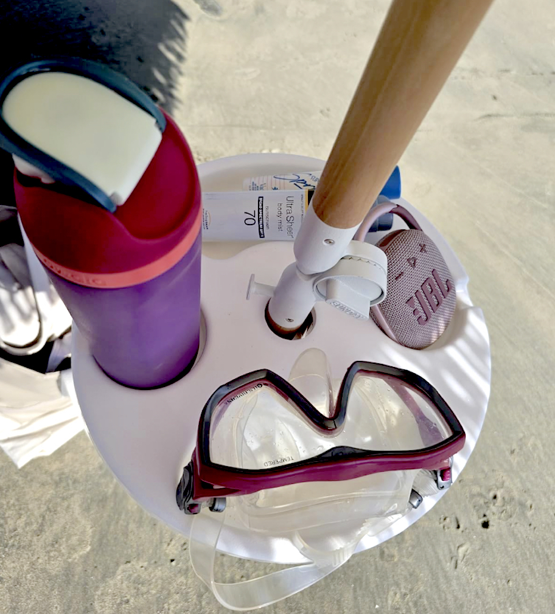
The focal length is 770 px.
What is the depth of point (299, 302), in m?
0.50
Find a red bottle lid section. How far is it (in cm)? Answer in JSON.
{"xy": [119, 231], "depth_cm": 36.7}
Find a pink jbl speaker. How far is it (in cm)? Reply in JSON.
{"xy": [413, 286], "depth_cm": 55.8}
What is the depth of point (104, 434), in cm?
51.0
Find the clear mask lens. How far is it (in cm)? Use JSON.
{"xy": [297, 439], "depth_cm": 49.4}
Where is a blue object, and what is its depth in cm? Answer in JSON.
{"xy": [390, 195], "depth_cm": 59.2}
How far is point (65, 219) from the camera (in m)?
0.36
